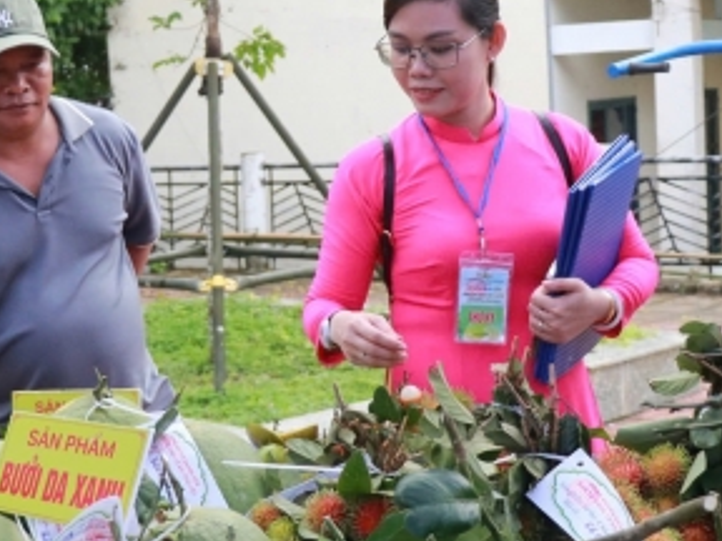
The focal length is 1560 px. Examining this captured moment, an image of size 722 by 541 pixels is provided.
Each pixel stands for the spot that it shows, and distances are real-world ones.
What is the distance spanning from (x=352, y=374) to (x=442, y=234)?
487 centimetres

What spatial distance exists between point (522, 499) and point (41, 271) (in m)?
1.55

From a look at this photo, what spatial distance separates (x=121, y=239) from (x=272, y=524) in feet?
4.65

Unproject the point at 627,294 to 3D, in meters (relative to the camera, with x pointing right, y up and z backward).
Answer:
(0.46, -0.04, -2.80)

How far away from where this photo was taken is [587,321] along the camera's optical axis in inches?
104

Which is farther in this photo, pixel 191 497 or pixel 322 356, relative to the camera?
pixel 322 356

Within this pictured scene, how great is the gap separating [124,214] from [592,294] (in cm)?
101

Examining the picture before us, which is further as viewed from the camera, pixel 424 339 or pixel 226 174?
pixel 226 174

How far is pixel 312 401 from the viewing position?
6.91 metres

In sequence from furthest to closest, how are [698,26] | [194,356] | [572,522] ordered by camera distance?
[698,26] > [194,356] > [572,522]

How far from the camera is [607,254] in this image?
2772mm

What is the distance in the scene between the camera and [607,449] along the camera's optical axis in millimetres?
1922

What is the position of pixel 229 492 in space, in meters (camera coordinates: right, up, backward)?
(-0.17, -0.29, -2.05)

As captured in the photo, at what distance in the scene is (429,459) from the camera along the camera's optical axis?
1.72 meters

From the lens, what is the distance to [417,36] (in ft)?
9.07

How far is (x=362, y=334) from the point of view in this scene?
2622 mm

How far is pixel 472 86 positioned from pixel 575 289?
450 millimetres

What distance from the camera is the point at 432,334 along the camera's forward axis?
2842 mm

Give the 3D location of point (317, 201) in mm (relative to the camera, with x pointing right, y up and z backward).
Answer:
(-423, 658, -14920)

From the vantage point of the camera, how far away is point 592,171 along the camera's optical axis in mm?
2529

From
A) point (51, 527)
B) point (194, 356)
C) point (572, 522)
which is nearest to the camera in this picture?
point (572, 522)

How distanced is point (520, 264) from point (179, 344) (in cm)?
593

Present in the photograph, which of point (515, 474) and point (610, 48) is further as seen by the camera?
point (610, 48)
